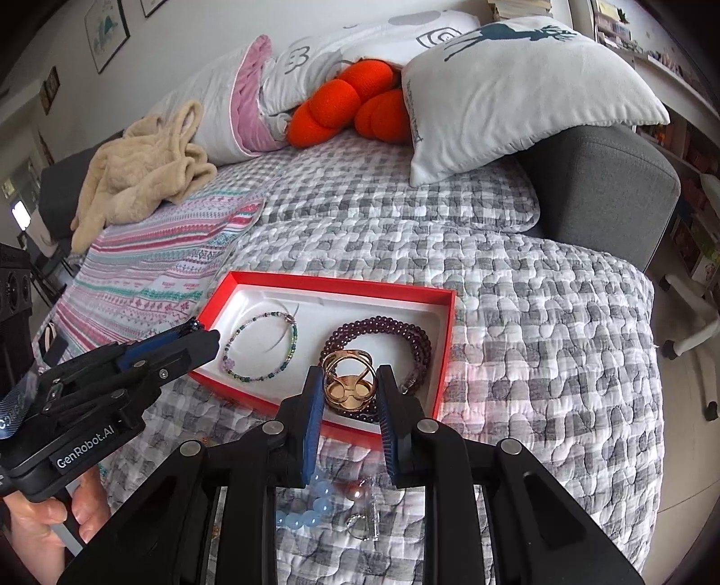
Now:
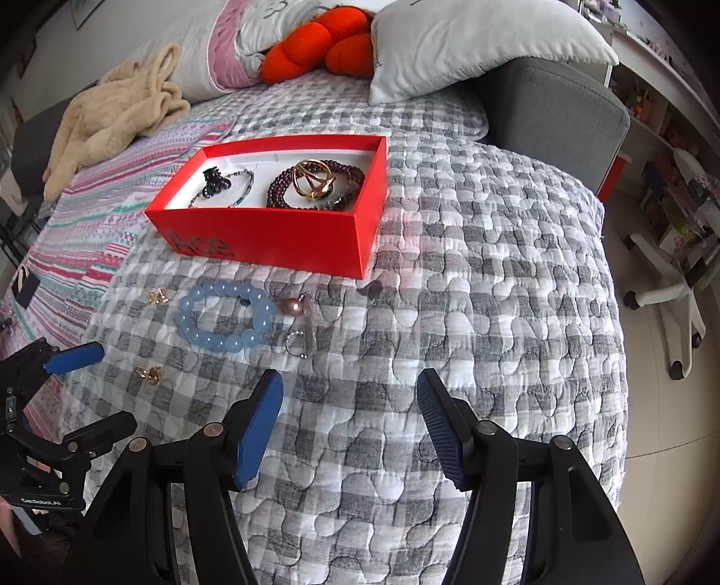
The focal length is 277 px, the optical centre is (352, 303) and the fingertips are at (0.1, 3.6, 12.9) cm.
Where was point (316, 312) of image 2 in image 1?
[378, 495]
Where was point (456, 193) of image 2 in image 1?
[521, 331]
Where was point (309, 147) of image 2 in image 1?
[360, 293]
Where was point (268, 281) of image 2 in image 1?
[324, 455]
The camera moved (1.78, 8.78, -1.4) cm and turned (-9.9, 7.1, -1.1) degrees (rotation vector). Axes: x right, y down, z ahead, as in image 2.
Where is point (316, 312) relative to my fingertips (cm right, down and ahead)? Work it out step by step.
Match in image 1: (378, 495)
Lens distortion: too large to triangulate
Depth ≈ 17.4 cm
Right of the camera = (x - centre x) * depth / focal length = (316 - 352) * 17.4 / 277 = -2.3 cm
Down from the camera = (y - centre y) * depth / focal length = (312 - 303) * 17.4 / 277 = 0.6 cm
From the fingertips = (right, down, depth) - fingertips = (-2.3, 0.6, 17.4) - (0.1, 3.6, 12.9) = (-2.4, -3.0, 4.5) cm
Would closing now pinch that exact spot? no
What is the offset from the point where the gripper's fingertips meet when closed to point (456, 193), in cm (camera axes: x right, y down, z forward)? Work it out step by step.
Match in image 1: (521, 331)
Lens distortion: too large to triangulate
Depth ≈ 22.0 cm
Right of the camera ≈ 9.3 cm
Down from the camera ≈ -9.8 cm
From the fingertips = (right, down, depth) - fingertips = (9.3, -9.8, 22.0) - (0.1, 3.6, 12.9) = (9.2, -13.4, 9.1) cm
Would closing now pinch that exact spot? no
